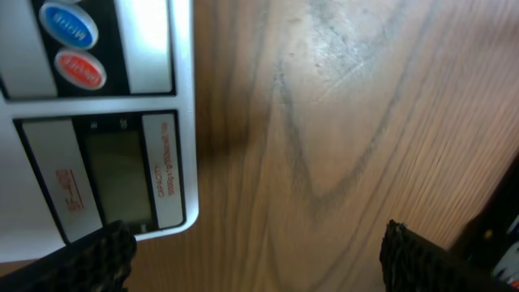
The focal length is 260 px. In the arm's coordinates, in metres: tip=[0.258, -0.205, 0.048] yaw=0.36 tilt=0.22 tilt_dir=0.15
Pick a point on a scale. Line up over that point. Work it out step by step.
Scale: pixel (98, 146)
Where the gripper would land: (236, 156)
Offset right in the picture ≈ -0.059 m
Offset up in the picture ≈ 0.023 m
Picture right, in the arm's axes = (cos(yaw), sin(yaw)) = (cos(0.36), sin(0.36)) = (0.936, 0.352)
Picture up, in the arm's axes = (-sin(yaw), cos(yaw)) = (-0.352, 0.936)
Move = offset right · picture right + offset up · picture up = -0.059 · (0.936, 0.352) + 0.023 · (-0.352, 0.936) = (-0.063, 0.001) m
Target = tip + move = (0.258, -0.205) + (-0.063, 0.001) = (0.195, -0.204) m
Distance to move = √((-0.063)² + 0.001²) = 0.063 m
Lined up already (within 0.02 m)? 0.063 ≥ 0.02, so no
